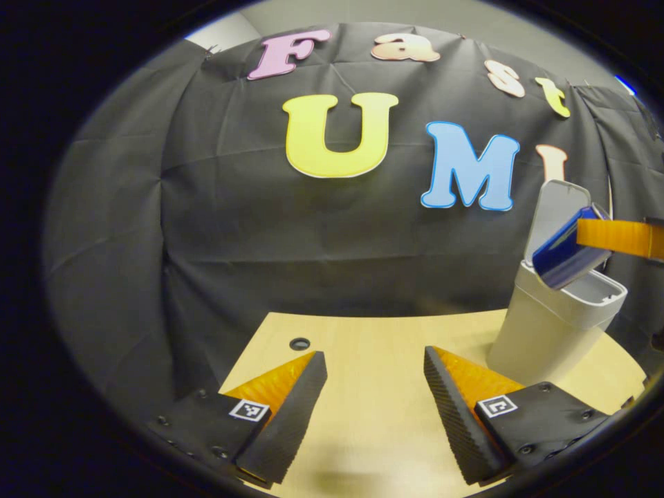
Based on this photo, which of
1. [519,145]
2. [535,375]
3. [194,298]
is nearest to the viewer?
[535,375]

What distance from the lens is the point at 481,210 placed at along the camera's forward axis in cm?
60.0

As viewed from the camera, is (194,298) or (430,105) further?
(194,298)

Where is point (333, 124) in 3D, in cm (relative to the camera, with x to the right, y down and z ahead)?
(-1.3, -42.6, 57.4)

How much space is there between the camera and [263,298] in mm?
740

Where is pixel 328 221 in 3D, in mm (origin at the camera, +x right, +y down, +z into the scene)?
(-13, -93, 658)

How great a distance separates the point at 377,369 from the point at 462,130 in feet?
2.71

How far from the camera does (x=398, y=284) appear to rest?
695 millimetres

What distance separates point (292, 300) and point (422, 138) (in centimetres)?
73.4

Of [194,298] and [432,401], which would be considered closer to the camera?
[432,401]

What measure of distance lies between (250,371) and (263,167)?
63.4 centimetres

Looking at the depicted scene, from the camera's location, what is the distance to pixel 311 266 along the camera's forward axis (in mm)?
700

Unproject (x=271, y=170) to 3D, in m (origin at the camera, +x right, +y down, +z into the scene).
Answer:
(-0.193, -0.269, 0.623)

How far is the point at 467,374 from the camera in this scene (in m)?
0.08

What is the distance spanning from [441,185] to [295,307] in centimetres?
66.5

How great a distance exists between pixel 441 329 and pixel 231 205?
77.3 centimetres

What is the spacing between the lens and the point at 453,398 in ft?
0.21

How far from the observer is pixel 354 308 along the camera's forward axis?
28.79 inches

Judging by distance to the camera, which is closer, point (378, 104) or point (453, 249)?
point (378, 104)

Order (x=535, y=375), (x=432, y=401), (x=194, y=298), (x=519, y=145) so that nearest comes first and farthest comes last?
1. (x=535, y=375)
2. (x=432, y=401)
3. (x=519, y=145)
4. (x=194, y=298)

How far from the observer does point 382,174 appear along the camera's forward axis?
604 millimetres

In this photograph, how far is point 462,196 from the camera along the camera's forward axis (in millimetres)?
592

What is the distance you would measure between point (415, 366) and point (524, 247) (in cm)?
68.0
